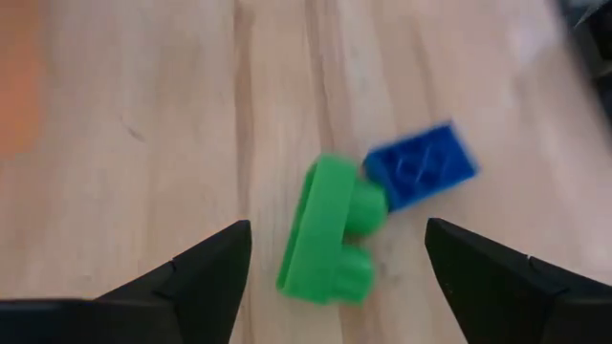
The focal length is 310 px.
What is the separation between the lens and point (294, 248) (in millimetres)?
141

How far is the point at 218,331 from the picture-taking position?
0.078 m

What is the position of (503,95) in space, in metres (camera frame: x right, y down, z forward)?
(0.136, -0.056, 0.214)

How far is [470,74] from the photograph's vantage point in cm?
21.8

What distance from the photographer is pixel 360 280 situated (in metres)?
0.143

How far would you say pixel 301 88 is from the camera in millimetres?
201

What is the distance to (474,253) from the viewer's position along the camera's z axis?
0.259ft

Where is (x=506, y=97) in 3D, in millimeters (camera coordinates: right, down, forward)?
(138, -54, 214)

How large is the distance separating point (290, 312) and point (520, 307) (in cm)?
11.5

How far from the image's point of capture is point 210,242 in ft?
0.282

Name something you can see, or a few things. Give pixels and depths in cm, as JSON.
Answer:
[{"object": "blue brick", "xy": [420, 164], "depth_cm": 16.8}, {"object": "green brick", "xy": [333, 232], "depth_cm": 14.5}]

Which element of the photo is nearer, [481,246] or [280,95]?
[481,246]

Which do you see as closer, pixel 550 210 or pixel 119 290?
pixel 119 290

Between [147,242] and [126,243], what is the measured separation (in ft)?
0.035

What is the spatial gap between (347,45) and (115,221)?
181 millimetres

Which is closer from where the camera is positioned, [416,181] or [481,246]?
[481,246]

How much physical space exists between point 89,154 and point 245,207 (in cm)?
9.4

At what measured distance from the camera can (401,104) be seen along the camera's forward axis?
8.02 inches
